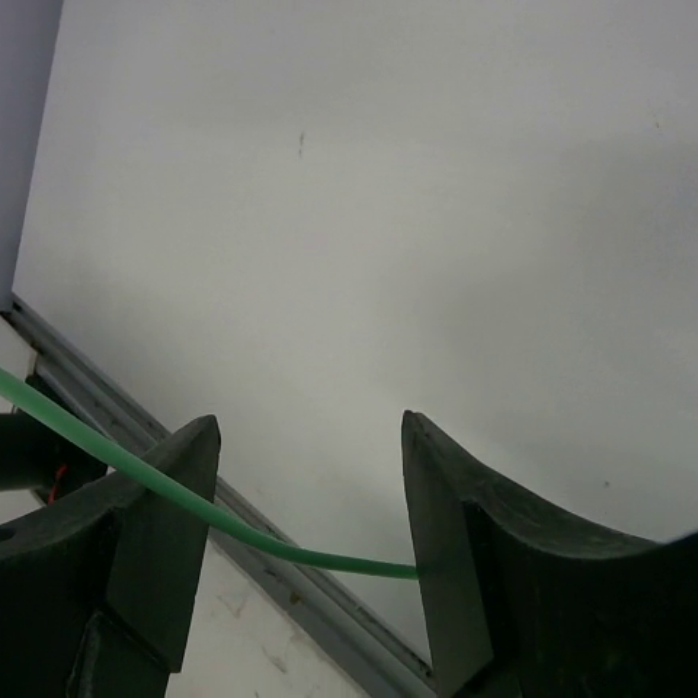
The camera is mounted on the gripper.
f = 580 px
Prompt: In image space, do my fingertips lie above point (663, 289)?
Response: no

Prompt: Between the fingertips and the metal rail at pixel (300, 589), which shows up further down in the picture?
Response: the metal rail at pixel (300, 589)

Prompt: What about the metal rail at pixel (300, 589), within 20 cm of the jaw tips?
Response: yes

